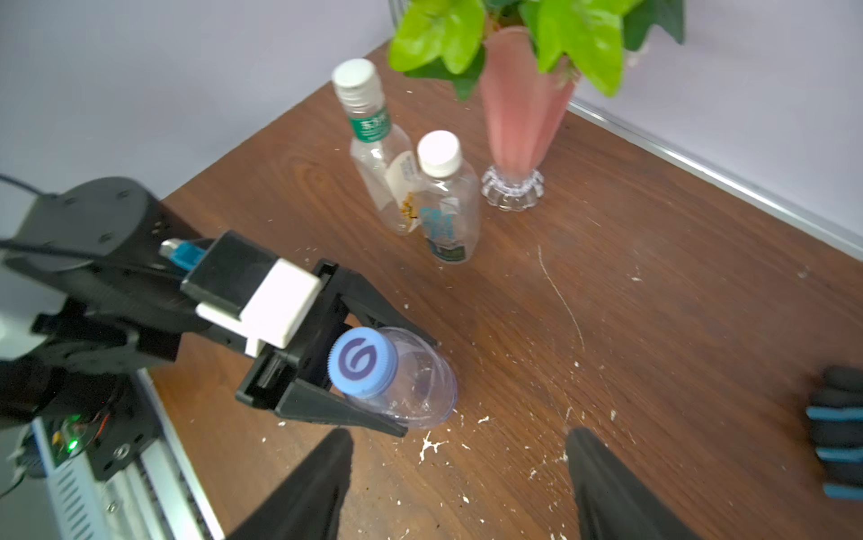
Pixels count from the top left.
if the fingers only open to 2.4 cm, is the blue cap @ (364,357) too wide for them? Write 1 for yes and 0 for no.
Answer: 1
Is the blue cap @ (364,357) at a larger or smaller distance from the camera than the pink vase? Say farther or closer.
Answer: closer
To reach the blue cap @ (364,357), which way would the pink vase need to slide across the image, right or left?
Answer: left
